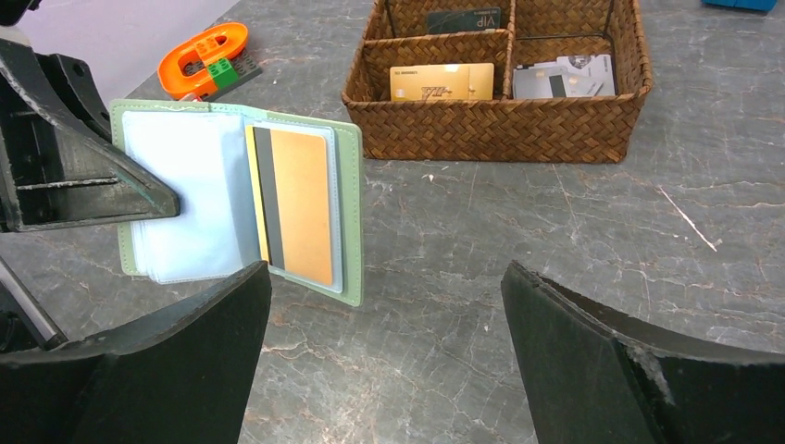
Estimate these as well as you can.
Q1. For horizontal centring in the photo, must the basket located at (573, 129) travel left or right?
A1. Left

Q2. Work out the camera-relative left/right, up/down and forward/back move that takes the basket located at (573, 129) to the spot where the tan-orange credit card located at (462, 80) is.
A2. 0.08 meters left, 0.07 meters up, 0.08 meters forward

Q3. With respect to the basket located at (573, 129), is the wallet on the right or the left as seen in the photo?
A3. Left

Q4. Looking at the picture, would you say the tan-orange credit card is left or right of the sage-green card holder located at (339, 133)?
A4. Right

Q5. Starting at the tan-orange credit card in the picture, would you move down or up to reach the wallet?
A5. Down

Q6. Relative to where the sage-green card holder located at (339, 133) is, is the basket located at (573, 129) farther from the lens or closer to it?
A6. Farther

